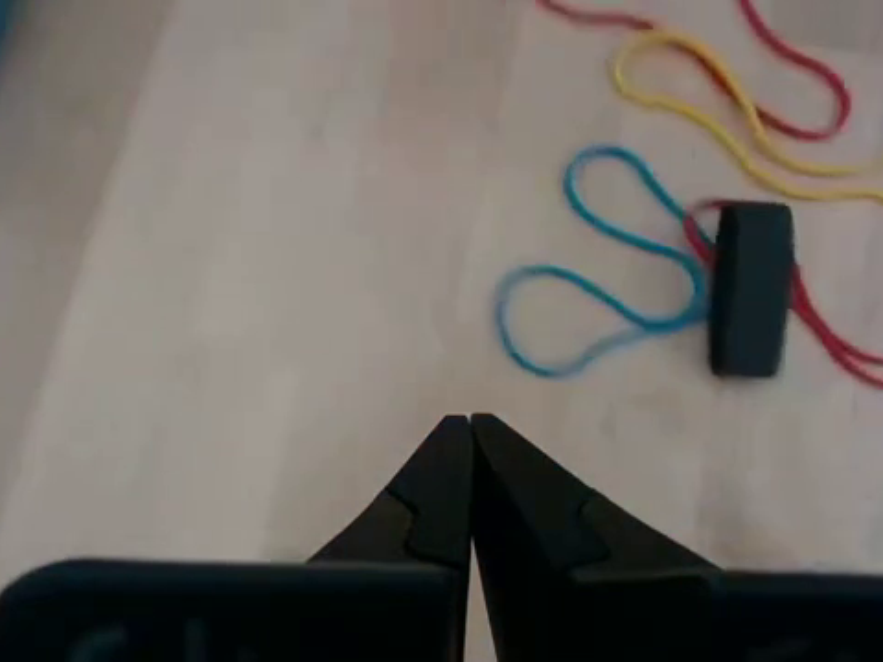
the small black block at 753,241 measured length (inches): 2.3
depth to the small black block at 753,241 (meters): 0.194
